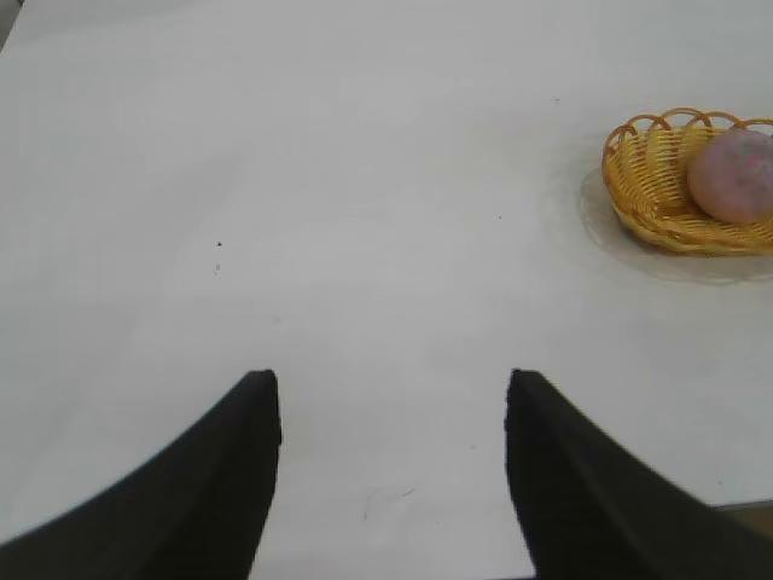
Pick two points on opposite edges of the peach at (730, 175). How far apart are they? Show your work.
Actual size ≈ 6.2 cm
Opposite edges: (730, 129), (730, 222)
Size in the image = 222 − 129 = 93 px
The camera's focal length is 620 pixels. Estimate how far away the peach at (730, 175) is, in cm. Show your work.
Distance = focal length × actual size / size in the image = 620 × 6.2 / 93 = 41.3 cm
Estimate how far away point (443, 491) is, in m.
0.321
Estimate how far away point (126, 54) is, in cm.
51.3
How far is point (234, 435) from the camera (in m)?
0.094
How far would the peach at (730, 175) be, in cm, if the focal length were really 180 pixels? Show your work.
Distance = focal length × actual size / size in the image = 180 × 6.2 / 93 = 12.0 cm
